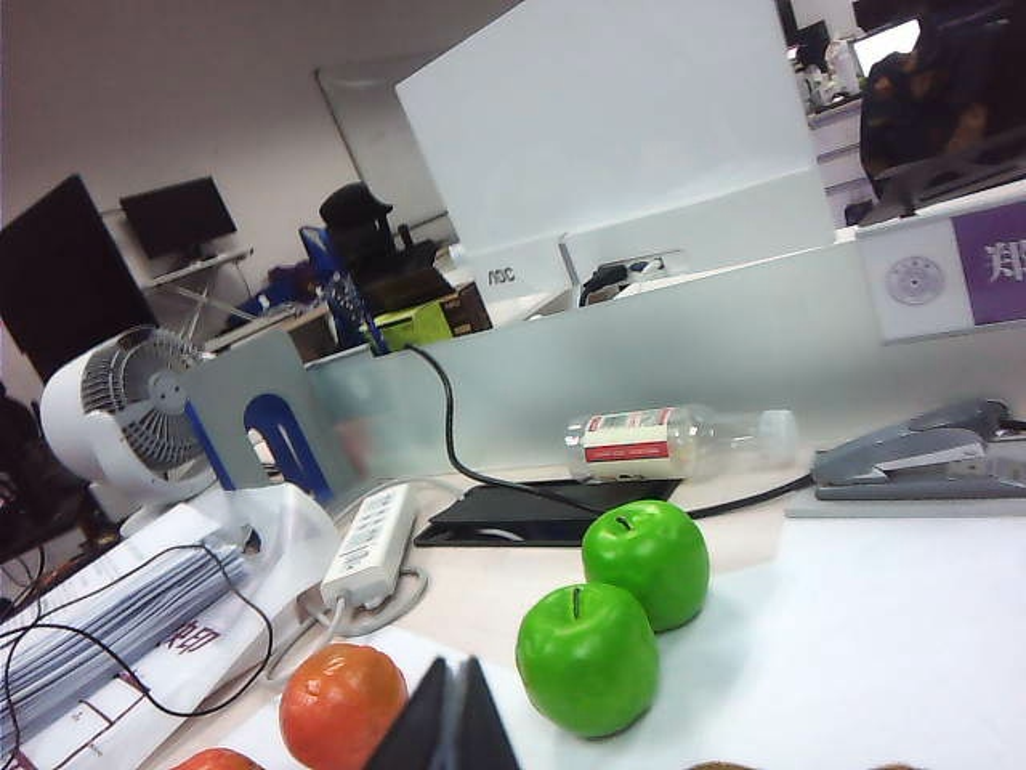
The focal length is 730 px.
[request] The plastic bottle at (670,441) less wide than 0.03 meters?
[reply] no
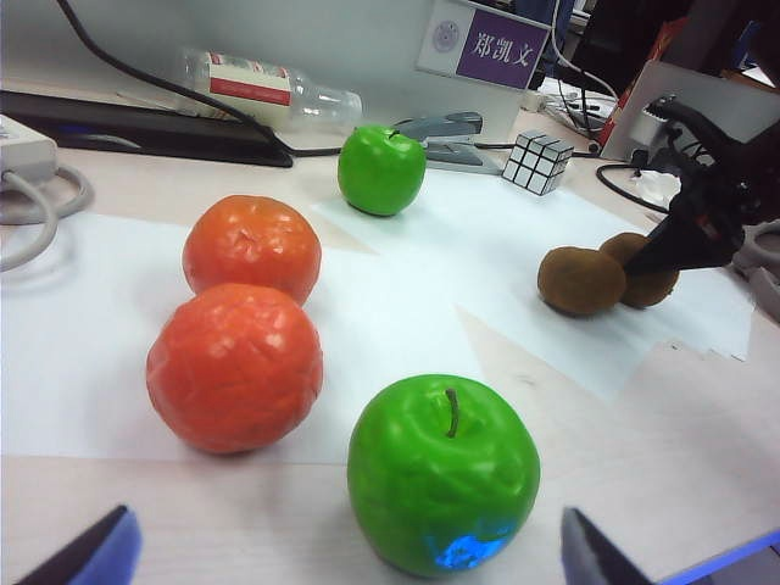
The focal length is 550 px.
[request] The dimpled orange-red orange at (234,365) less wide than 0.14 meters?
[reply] yes
